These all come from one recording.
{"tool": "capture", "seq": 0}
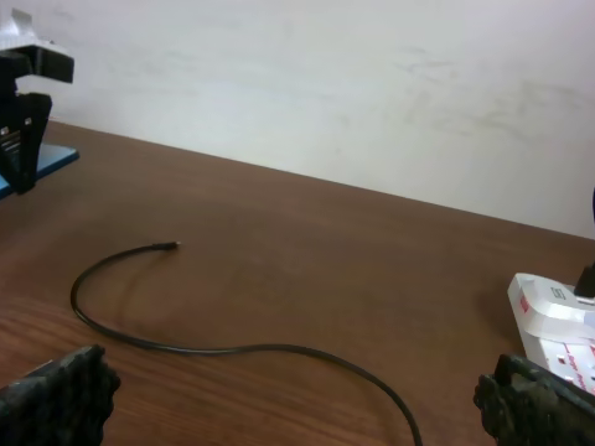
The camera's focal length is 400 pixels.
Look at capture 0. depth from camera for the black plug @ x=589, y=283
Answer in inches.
roughly 12.9 inches

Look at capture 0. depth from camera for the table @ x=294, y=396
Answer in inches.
roughly 11.2 inches

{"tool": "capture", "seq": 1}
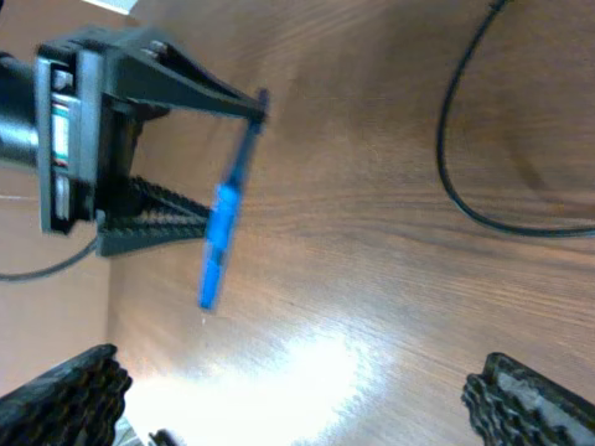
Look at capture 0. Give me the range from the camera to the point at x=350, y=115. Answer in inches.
roughly 22.9 inches

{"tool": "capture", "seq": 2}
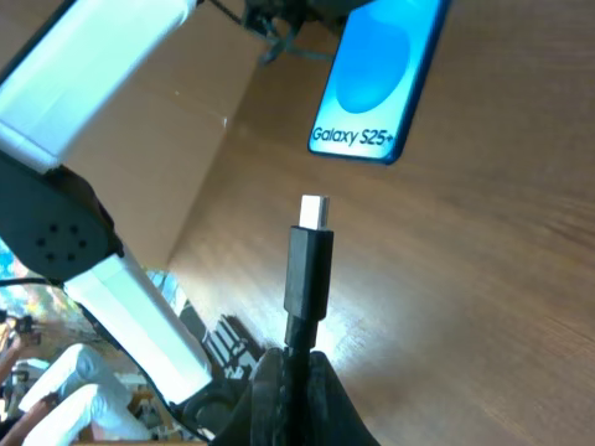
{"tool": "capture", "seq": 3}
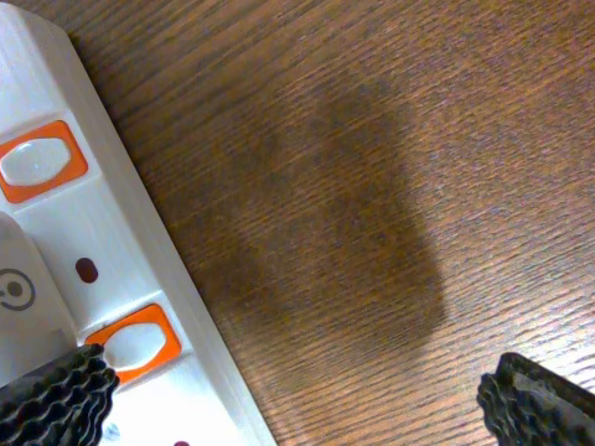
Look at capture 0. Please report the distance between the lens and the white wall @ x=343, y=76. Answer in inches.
roughly 22.0 inches

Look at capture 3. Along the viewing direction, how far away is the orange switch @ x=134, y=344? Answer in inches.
roughly 4.2 inches

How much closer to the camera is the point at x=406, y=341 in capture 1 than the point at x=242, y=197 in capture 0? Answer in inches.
11.1 inches

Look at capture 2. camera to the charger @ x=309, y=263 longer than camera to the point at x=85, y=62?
no

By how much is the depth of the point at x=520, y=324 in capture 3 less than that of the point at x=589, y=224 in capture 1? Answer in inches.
2.8 inches

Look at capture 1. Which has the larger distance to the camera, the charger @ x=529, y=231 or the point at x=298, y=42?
the point at x=298, y=42

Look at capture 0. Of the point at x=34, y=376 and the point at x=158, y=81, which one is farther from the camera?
the point at x=158, y=81

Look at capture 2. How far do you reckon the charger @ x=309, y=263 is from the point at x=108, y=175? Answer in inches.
roughly 35.4 inches

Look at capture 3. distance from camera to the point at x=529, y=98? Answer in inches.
roughly 4.2 inches

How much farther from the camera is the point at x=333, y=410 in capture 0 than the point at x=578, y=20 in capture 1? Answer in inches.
3.4 inches

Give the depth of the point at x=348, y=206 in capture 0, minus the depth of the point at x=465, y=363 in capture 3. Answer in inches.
17.6 inches

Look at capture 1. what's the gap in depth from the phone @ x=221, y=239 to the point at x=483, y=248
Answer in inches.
roughly 2.0 inches

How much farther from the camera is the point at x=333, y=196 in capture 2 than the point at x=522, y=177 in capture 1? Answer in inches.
15.9 inches

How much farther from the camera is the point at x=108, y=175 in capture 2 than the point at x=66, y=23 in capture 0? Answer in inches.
10.2 inches

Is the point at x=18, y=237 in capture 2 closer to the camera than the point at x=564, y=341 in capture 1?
no

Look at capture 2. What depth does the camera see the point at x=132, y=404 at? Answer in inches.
roughly 72.2 inches

